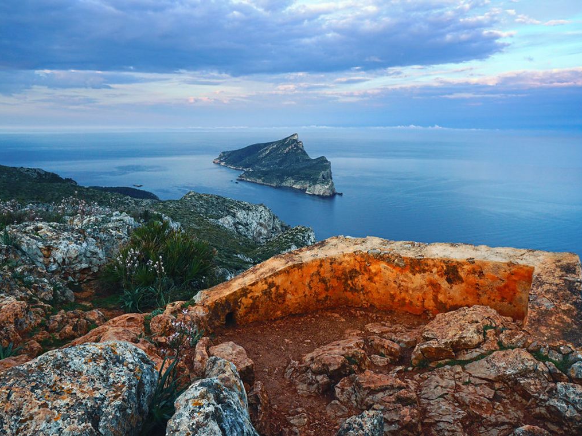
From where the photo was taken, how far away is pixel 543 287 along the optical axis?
5.13 meters

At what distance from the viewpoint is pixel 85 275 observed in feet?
24.6

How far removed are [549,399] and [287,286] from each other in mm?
3695

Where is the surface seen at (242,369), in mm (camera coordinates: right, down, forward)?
(-492, 1555, 3957)

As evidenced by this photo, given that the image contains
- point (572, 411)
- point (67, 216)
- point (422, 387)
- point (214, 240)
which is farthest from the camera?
point (214, 240)

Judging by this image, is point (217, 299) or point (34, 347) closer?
point (34, 347)

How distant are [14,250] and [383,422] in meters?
6.69

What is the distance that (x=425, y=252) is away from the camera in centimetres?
637

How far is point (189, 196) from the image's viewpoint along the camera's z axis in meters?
37.9

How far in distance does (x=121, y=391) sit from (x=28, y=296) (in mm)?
3954

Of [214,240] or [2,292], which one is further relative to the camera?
[214,240]

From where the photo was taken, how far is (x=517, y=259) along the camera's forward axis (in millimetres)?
5859

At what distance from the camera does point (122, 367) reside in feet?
9.18

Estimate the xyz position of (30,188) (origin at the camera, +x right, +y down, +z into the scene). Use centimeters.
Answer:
(-1746, -195, 2601)

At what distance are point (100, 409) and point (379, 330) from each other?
4.13m

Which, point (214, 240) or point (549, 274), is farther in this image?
point (214, 240)

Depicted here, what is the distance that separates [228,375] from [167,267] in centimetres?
485

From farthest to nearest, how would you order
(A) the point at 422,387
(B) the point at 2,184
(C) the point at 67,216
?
(B) the point at 2,184, (C) the point at 67,216, (A) the point at 422,387

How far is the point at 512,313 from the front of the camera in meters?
5.83

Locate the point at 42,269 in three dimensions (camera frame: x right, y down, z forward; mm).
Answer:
(-4347, 907, 6786)

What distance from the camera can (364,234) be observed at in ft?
198

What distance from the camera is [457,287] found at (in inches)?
237

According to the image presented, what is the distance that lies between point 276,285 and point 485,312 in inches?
118
